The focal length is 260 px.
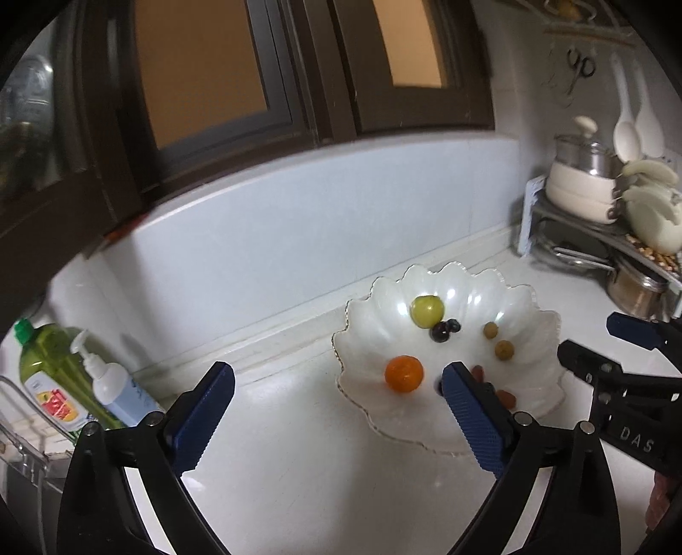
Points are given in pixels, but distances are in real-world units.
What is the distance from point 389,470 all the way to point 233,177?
37.0 centimetres

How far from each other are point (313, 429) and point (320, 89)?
442mm

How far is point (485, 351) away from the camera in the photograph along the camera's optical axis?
0.976 ft

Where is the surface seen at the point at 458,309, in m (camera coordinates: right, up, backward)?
(0.174, -0.029, -0.352)

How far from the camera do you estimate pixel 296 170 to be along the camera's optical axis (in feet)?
0.903

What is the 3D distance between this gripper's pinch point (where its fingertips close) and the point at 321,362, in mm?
233

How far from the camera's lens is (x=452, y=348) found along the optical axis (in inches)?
12.49

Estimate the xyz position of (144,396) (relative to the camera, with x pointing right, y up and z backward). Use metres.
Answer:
(-0.247, -0.137, -0.246)

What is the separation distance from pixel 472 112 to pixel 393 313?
43.3cm

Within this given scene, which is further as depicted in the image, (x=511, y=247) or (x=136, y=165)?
(x=511, y=247)

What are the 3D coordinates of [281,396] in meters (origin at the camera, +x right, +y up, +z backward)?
(-0.074, -0.139, -0.315)

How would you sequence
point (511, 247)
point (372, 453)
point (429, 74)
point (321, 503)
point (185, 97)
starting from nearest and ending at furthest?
1. point (321, 503)
2. point (372, 453)
3. point (185, 97)
4. point (429, 74)
5. point (511, 247)

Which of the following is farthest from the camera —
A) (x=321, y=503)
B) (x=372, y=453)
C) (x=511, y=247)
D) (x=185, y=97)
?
(x=511, y=247)

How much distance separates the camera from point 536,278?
39.9 centimetres

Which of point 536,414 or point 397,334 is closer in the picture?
point 536,414

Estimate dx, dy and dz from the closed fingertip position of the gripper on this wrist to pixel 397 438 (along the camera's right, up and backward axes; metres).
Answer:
(0.049, -0.085, -0.054)

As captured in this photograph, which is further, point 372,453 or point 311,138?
point 311,138

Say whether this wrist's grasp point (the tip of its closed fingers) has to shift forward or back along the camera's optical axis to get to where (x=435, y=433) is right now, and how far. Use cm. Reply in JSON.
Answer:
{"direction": "forward", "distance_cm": 8.7}

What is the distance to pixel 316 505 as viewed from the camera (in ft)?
0.636

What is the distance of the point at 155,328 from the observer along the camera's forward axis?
0.287 m

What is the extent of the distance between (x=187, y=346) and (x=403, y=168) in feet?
1.274

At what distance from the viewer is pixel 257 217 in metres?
0.283

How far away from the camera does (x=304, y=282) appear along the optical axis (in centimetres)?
35.1

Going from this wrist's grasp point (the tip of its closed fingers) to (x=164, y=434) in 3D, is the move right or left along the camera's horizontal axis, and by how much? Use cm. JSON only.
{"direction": "left", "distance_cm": 5.5}

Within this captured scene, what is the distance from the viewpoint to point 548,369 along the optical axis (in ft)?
0.692

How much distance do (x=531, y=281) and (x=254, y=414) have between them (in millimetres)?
508

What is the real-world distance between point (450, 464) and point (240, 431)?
0.246 m
